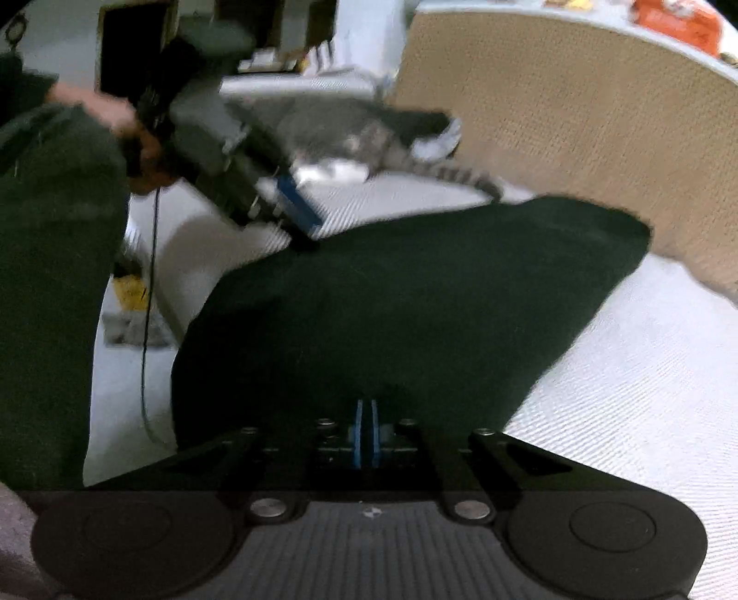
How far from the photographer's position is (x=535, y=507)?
0.06 metres

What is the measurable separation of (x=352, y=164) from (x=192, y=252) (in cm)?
27.3

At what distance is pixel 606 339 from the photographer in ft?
0.81

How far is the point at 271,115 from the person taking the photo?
1.433 feet

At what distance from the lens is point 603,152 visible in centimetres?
44.7

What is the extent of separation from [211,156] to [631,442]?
319 mm

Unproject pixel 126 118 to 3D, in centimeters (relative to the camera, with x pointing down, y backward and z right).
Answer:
(-13.1, -14.5, -15.6)

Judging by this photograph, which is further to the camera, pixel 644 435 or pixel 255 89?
pixel 255 89

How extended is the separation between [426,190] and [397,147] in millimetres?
122

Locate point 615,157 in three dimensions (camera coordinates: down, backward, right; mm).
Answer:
(-294, -434, 418)

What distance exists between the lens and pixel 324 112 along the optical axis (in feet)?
1.46

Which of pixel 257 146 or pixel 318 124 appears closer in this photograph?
pixel 257 146

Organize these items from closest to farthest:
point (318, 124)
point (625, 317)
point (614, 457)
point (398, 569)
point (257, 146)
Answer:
point (398, 569)
point (614, 457)
point (257, 146)
point (625, 317)
point (318, 124)

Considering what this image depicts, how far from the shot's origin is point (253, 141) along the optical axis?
0.21 m

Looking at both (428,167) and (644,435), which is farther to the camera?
(428,167)

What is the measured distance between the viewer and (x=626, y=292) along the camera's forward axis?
0.996 feet

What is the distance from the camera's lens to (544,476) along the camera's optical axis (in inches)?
2.64

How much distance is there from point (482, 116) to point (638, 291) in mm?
507

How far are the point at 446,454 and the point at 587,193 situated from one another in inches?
23.74

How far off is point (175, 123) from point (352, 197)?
28.8 centimetres

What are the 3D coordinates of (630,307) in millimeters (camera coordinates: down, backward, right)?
(-21, -284, 266)

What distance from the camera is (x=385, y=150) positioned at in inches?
20.19

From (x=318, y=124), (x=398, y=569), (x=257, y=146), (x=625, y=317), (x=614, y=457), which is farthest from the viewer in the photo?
(x=318, y=124)
